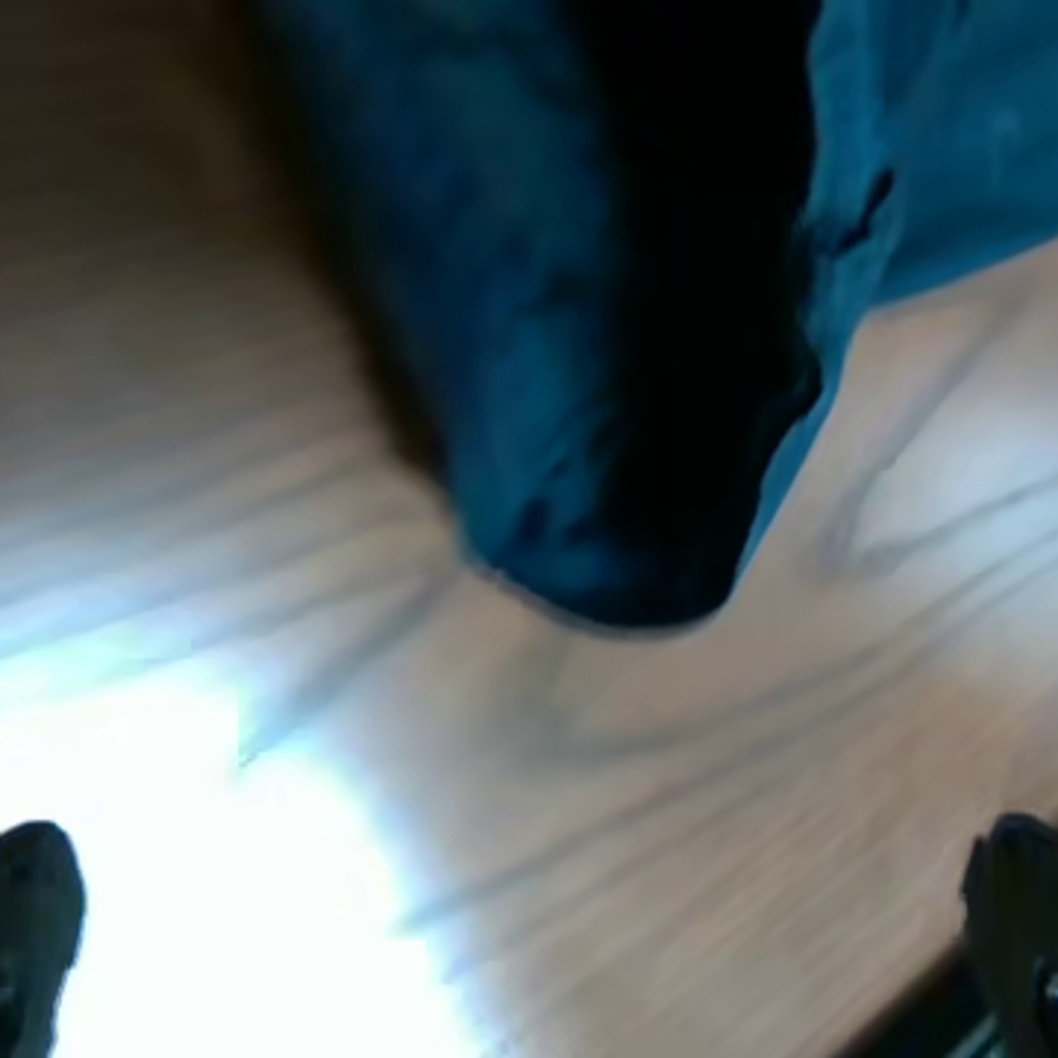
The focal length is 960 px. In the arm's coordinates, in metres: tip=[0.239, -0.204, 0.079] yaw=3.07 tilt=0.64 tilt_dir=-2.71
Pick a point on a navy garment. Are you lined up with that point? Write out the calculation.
Navy garment: pixel (648, 180)
Going straight down, the gripper lands at: (245, 650)
Gap right in the image ≈ 0.074 m
Gap up in the image ≈ 0.086 m
Image right, in the arm's axes = (cos(yaw), sin(yaw)) = (cos(3.07), sin(3.07)) = (-0.997, 0.072)
Image up, in the arm's axes = (-sin(yaw), cos(yaw)) = (-0.072, -0.997)
Move = gap right × image right + gap up × image up = 0.074 × (-0.997, 0.072) + 0.086 × (-0.072, -0.997) = (-0.080, -0.080) m
Goal = tip + move = (0.239, -0.204) + (-0.080, -0.080) = (0.159, -0.284) m
Length of the move = √((-0.080)² + (-0.080)²) = 0.113 m
Lined up (within 0.02 m)? 0.113 ≥ 0.02, so no
